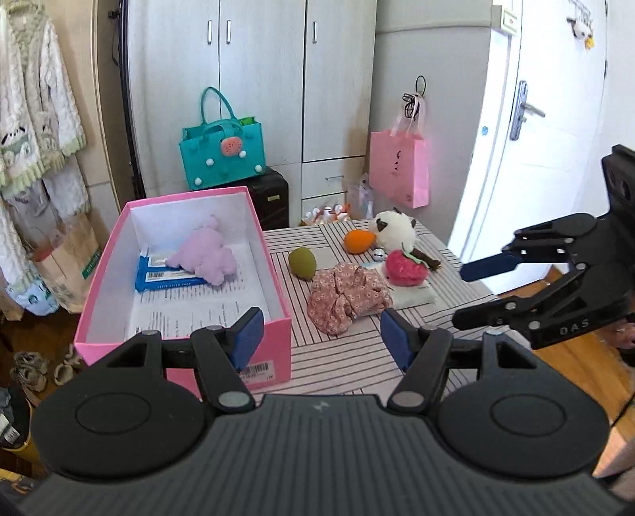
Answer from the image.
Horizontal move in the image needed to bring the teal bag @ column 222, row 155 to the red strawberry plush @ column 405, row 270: right.
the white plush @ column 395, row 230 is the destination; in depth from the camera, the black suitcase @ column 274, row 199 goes closer
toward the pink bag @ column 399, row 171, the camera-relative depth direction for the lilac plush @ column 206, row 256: farther
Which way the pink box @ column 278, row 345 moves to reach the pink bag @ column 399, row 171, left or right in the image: right.
